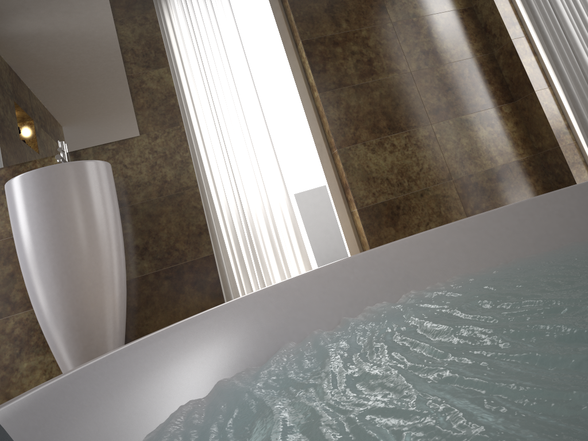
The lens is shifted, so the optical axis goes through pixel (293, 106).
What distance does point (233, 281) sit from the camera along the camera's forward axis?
2.49 meters

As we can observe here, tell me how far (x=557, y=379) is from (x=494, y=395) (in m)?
0.07

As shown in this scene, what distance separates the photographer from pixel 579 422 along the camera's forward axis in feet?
1.40

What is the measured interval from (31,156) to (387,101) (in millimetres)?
2011

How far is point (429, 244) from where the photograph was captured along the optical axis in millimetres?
1392

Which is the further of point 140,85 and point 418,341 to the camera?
point 140,85

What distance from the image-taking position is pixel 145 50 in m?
2.85

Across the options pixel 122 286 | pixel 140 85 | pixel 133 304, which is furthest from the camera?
pixel 140 85

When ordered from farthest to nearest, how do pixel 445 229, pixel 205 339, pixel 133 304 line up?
1. pixel 133 304
2. pixel 445 229
3. pixel 205 339

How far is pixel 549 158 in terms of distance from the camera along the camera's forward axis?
10.0 feet

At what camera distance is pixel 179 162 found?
269 cm

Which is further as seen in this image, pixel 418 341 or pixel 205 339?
pixel 205 339

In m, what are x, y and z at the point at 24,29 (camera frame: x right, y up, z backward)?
(-1.49, 0.42, -2.74)

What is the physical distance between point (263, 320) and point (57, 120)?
196 centimetres

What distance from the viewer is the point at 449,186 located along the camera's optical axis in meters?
2.96

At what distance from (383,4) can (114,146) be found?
189 cm

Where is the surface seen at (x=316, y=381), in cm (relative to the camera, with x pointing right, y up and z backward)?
(3, -42, -75)

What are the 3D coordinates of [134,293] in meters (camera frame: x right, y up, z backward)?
(-0.79, -0.92, -2.45)

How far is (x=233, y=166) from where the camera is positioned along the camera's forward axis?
8.85 feet

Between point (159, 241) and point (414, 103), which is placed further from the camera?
point (414, 103)

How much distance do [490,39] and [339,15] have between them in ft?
3.42

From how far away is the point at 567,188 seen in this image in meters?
1.40

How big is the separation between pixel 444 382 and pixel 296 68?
258 cm
